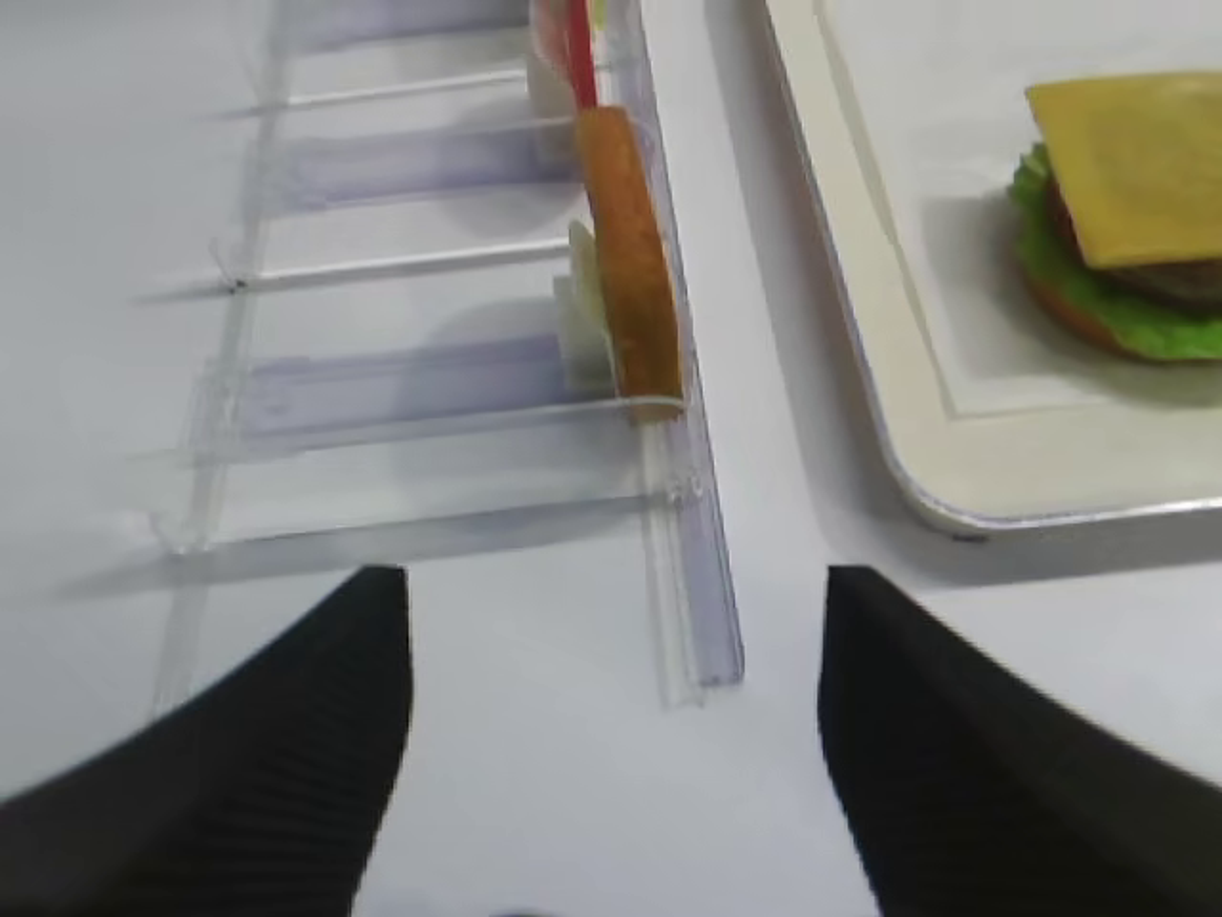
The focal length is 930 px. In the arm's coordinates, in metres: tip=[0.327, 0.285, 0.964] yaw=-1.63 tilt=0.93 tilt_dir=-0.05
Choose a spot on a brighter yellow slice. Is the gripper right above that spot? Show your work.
Brighter yellow slice: pixel (1135, 142)
Where the gripper would land: (628, 826)
Offset right in the picture ≈ 0.176 m
Offset up in the picture ≈ 0.203 m
Picture right, in the arm's axes = (cos(yaw), sin(yaw)) = (cos(-1.63), sin(-1.63)) = (-0.059, -0.998)
Picture up, in the arm's axes = (-sin(yaw), cos(yaw)) = (0.998, -0.059)
Move = offset right × picture right + offset up × picture up = 0.176 × (-0.059, -0.998) + 0.203 × (0.998, -0.059) = (0.192, -0.188) m
Goal = tip + move = (0.327, 0.285) + (0.192, -0.188) = (0.519, 0.097) m
Length of the move = √(0.192² + (-0.188)²) = 0.269 m
Lined up (within 0.02 m)? 0.269 ≥ 0.02, so no
